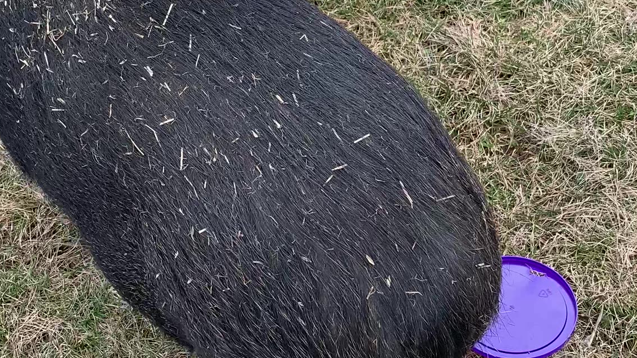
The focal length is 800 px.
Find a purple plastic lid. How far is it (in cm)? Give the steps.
Pixel: (530, 312)
Edge pixels: (511, 357), (549, 266)
Span in pixels = √((549 − 511)² + (357 − 266)²) = 99 px
Real span ≈ 21.5 cm
Depth = focal length × real span / span in pixels = 800 × 21.5 / 99 = 173.7 cm
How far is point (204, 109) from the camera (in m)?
1.40
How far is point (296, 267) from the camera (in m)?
1.35
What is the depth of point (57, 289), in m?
1.93
